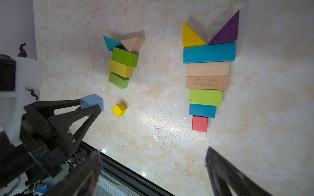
- I'm aiming for the yellow block at (x=121, y=67): left or right from here?
- From what I can see, left.
- How much more forward travel do the fingers need to be level with the yellow block at (x=121, y=67)?
- 8.5 inches from the fingertips.
- up or down, end-effector frame, gripper line to the yellow block at (x=121, y=67), how far
- Moving 0.8 inches up aligns it.
